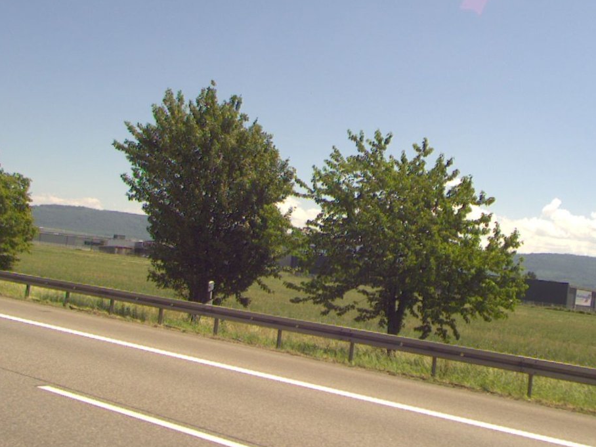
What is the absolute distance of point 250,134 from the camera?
24232 mm

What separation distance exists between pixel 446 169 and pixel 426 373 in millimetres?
8752

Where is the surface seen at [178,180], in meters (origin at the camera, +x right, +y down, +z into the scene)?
(-4.02, -1.38, 22.40)

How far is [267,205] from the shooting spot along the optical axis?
22692mm

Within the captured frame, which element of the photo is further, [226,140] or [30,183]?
[30,183]

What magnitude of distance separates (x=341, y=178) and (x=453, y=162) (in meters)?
3.54

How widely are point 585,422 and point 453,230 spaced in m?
9.62

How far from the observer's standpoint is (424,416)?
856 cm

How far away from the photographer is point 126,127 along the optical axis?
983 inches

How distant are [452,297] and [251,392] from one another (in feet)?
37.0

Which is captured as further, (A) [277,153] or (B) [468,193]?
(A) [277,153]

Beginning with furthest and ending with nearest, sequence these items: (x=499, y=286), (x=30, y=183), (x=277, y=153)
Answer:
(x=30, y=183), (x=277, y=153), (x=499, y=286)

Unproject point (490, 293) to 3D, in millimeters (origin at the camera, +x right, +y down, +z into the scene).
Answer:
(5712, 1997, 18835)

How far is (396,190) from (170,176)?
7.71m

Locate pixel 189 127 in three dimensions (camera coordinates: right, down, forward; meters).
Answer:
(-3.71, -3.15, 22.86)

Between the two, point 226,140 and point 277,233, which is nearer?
point 277,233

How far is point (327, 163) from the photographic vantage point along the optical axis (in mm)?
20394

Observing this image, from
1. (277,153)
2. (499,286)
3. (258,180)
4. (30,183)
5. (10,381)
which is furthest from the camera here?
(30,183)

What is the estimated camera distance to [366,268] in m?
19.7

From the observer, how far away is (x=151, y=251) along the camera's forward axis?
22.9m

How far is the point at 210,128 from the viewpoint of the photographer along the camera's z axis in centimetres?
2242

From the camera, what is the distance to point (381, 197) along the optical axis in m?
22.8

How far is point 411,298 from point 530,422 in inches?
399
